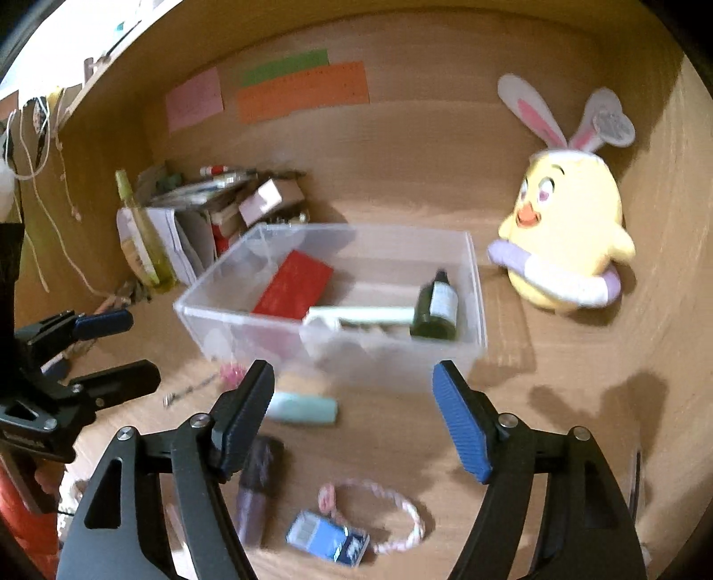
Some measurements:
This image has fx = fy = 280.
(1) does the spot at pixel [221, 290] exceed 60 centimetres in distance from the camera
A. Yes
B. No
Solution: B
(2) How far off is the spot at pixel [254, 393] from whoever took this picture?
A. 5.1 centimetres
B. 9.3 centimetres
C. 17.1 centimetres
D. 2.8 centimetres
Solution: B
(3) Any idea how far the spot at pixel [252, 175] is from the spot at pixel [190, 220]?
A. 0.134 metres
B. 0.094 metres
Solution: A
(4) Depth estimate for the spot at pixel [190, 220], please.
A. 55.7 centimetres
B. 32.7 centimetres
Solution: B
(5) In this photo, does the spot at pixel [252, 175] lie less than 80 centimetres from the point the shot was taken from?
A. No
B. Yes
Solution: B
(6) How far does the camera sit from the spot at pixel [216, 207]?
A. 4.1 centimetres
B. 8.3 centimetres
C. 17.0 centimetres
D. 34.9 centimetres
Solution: D
